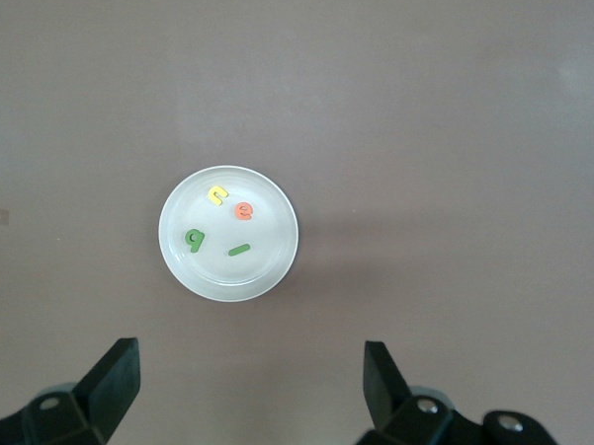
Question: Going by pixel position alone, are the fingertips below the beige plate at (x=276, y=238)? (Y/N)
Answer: Y

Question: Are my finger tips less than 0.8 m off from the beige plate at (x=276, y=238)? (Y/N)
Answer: Y

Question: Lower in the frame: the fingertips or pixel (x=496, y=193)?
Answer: the fingertips

